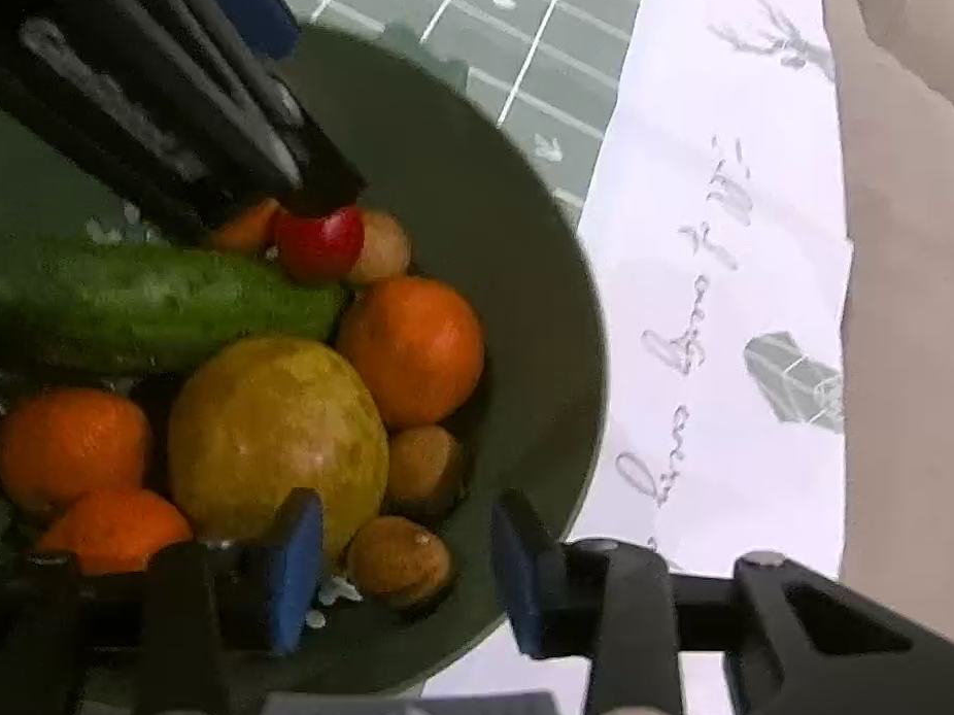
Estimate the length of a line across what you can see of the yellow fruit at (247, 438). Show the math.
Physical span ≈ 5.5 cm
Opposite edges: (169, 426), (388, 461)
Span in the image = √((388 − 169)² + (461 − 426)²) = 222 px
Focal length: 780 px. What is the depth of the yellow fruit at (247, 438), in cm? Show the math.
Depth = focal length × physical span ÷ span in the image = 780 × 5.5 ÷ 222 = 19.3 cm
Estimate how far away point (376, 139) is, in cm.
23.1
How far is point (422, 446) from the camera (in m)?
0.21
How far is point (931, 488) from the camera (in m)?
0.30
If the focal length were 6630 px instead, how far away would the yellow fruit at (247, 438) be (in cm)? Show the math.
Depth = focal length × physical span ÷ span in the image = 6630 × 5.5 ÷ 222 = 164.3 cm
